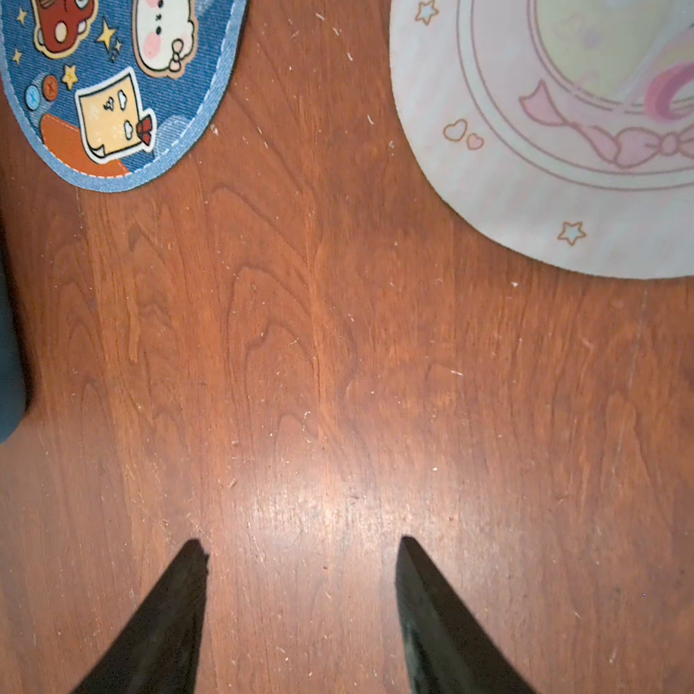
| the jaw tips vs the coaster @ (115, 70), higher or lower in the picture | lower |
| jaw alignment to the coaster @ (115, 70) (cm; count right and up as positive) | [-10.2, 11.5] |
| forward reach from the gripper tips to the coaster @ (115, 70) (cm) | 18.1 |
